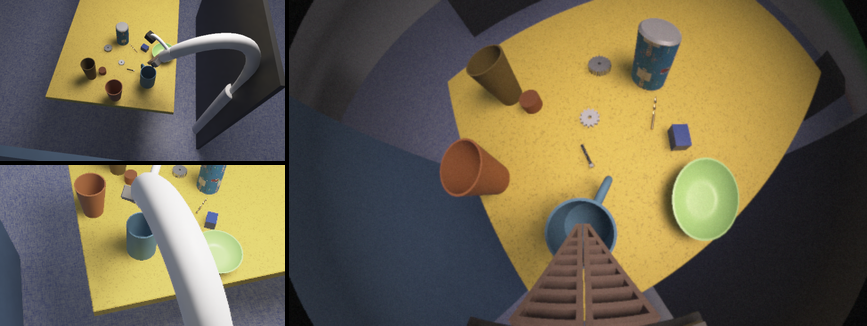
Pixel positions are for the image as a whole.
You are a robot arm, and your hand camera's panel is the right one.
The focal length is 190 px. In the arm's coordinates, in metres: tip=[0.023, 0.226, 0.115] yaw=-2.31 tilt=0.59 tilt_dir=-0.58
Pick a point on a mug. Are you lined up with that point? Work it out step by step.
Mug: pixel (582, 217)
Going straight down, the gripper lands at: (593, 218)
Error right in the picture ≈ -0.017 m
Error up in the picture ≈ 0.004 m
Picture right, in the arm's axes = (cos(yaw), sin(yaw)) = (cos(-2.31), sin(-2.31)) = (-0.674, -0.739)
Picture up, in the arm's axes = (-sin(yaw), cos(yaw)) = (0.739, -0.674)
Move = error right · picture right + error up · picture up = -0.017 · (-0.674, -0.739) + 0.004 · (0.739, -0.674) = (0.014, 0.010) m
New position = tip + move = (0.023, 0.226) + (0.014, 0.010) = (0.037, 0.236) m
Length of the move = √(0.014² + 0.010²) = 0.017 m
Lined up (within 0.02 m)? 0.017 < 0.02, so yes
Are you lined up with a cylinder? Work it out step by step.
Cylinder: pixel (530, 101)
Going straight down, the gripper lands at: (593, 218)
Error right in the picture ≈ -0.098 m
Error up in the picture ≈ 0.194 m
Picture right, in the arm's axes = (cos(yaw), sin(yaw)) = (cos(-2.31), sin(-2.31)) = (-0.674, -0.739)
Picture up, in the arm's axes = (-sin(yaw), cos(yaw)) = (0.739, -0.674)
Move = error right · picture right + error up · picture up = -0.098 · (-0.674, -0.739) + 0.194 · (0.739, -0.674) = (0.209, -0.058) m
New position = tip + move = (0.023, 0.226) + (0.209, -0.058) = (0.232, 0.168) m
Length of the move = √(0.209² + (-0.058)²) = 0.217 m
Lined up (within 0.02 m)? 0.217 ≥ 0.02, so no
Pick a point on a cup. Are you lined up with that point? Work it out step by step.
Cup: pixel (467, 169)
Going straight down, the gripper lands at: (593, 218)
Error right in the picture ≈ -0.195 m
Error up in the picture ≈ 0.075 m
Picture right, in the arm's axes = (cos(yaw), sin(yaw)) = (cos(-2.31), sin(-2.31)) = (-0.674, -0.739)
Picture up, in the arm's axes = (-sin(yaw), cos(yaw)) = (0.739, -0.674)
Move = error right · picture right + error up · picture up = -0.195 · (-0.674, -0.739) + 0.075 · (0.739, -0.674) = (0.187, 0.094) m
New position = tip + move = (0.023, 0.226) + (0.187, 0.094) = (0.210, 0.320) m
Length of the move = √(0.187² + 0.094²) = 0.209 m
Lined up (within 0.02 m)? 0.209 ≥ 0.02, so no
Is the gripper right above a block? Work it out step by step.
Block: pixel (679, 136)
Going straight down, the gripper lands at: (593, 218)
Error right in the picture ≈ 0.140 m
Error up in the picture ≈ 0.114 m
Picture right, in the arm's axes = (cos(yaw), sin(yaw)) = (cos(-2.31), sin(-2.31)) = (-0.674, -0.739)
Picture up, in the arm's axes = (-sin(yaw), cos(yaw)) = (0.739, -0.674)
Move = error right · picture right + error up · picture up = 0.140 · (-0.674, -0.739) + 0.114 · (0.739, -0.674) = (-0.010, -0.180) m
New position = tip + move = (0.023, 0.226) + (-0.010, -0.180) = (0.013, 0.046) m
Length of the move = √((-0.010)² + (-0.180)²) = 0.180 m
Lined up (within 0.02 m)? 0.180 ≥ 0.02, so no
